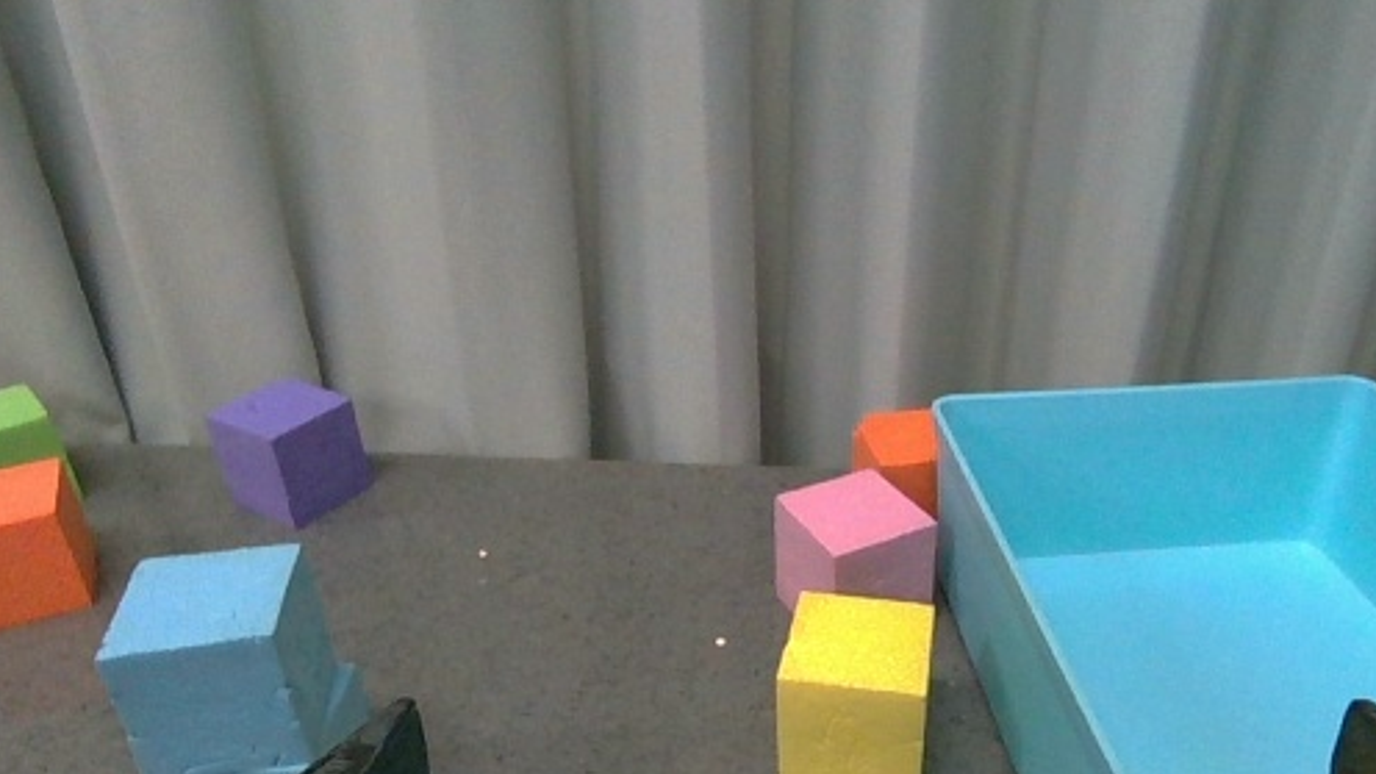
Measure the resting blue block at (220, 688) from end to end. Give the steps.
True size ≈ 7.8 cm
Edges: (202, 557), (232, 771)
Size in pixels = √((232 - 202)² + (771 - 557)²) = 216 px
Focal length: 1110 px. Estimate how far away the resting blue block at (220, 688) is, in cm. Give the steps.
Depth = focal length × true size / size in pixels = 1110 × 7.8 / 216 = 40.1 cm
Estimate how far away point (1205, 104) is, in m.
0.591
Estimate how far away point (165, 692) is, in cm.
37.2
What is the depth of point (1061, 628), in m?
0.552
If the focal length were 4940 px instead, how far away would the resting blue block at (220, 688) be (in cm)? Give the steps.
Depth = focal length × true size / size in pixels = 4940 × 7.8 / 216 = 178.4 cm
